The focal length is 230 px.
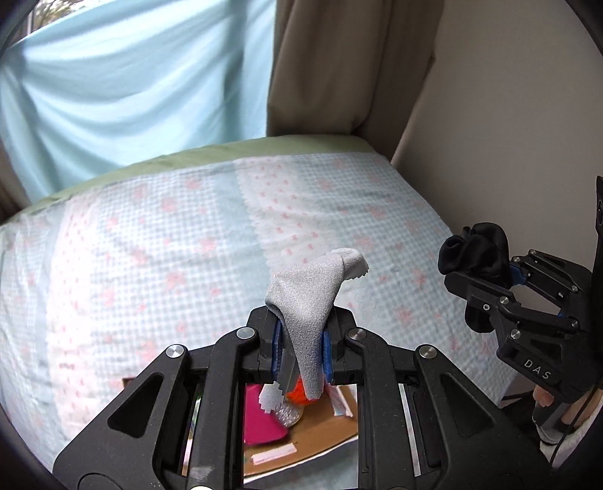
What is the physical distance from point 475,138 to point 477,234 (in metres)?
0.725

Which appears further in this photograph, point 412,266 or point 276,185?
point 276,185

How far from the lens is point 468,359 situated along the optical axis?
1.239 ft

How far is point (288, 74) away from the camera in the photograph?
2.014 ft

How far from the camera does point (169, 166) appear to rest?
1.972 ft

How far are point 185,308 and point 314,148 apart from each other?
0.619 metres

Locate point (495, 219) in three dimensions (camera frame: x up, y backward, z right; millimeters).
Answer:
(35, -589, 654)

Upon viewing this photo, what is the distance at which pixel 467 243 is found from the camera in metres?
0.129

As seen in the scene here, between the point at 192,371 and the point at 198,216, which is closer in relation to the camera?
the point at 192,371

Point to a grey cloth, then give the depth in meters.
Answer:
[307,297], 0.085 meters

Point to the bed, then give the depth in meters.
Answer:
(150, 245), 0.448 meters

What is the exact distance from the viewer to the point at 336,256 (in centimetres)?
11.6

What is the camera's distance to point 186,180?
57.6 centimetres

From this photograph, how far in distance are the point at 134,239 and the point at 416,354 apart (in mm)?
580

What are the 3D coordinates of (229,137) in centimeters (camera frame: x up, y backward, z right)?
(40.8, -92.5, -31.9)

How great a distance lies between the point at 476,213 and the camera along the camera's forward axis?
2.156ft

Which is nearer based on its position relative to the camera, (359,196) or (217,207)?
(217,207)

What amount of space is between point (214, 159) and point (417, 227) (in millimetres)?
625

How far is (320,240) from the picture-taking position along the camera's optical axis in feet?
1.749
